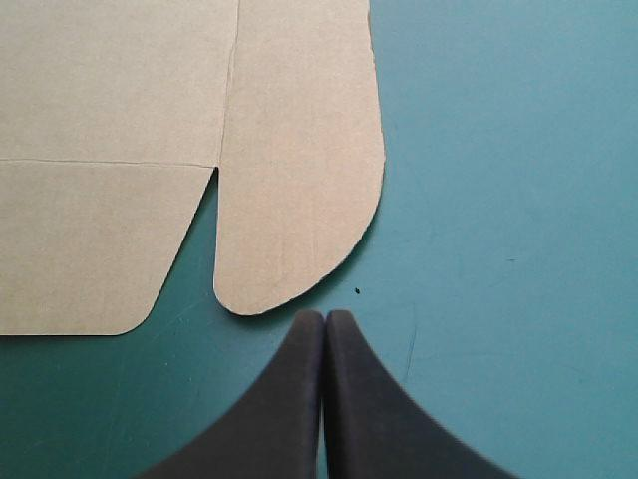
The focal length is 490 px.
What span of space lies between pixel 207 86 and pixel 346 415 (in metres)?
0.292

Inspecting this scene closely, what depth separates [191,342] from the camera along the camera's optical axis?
246 millimetres

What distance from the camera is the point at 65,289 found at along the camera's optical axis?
0.853 ft

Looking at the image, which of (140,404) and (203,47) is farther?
(203,47)

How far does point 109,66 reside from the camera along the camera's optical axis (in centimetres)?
34.2

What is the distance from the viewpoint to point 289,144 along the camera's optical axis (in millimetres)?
304

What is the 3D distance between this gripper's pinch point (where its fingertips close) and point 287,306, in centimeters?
13.2

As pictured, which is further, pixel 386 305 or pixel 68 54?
pixel 68 54

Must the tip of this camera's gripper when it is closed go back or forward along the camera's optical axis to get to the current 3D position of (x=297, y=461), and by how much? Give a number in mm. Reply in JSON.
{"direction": "back", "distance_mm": 60}

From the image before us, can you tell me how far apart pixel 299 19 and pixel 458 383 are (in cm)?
26.8

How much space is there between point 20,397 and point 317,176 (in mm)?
187

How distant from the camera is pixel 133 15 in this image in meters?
0.366

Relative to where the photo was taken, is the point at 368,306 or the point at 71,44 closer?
the point at 368,306

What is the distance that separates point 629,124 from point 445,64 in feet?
0.383

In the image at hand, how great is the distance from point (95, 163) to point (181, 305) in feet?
0.367

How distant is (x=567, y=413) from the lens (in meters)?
0.223

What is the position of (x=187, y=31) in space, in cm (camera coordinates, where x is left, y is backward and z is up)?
(9.4, -35.8, 13.3)

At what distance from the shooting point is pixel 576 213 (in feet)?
0.891

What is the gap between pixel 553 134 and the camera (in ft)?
0.983

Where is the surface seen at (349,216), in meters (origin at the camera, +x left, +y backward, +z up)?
(-0.018, -0.275, 0.000)

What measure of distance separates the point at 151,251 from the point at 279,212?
0.073 metres

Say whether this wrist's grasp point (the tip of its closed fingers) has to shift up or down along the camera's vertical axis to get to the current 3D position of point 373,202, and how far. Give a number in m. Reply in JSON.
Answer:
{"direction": "up", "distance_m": 0.040}

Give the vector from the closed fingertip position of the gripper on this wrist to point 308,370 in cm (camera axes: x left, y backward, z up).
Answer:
(0.3, 3.3, 0.4)

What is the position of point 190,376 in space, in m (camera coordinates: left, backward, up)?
(0.061, -0.238, -0.077)

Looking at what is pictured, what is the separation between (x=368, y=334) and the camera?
0.244 meters
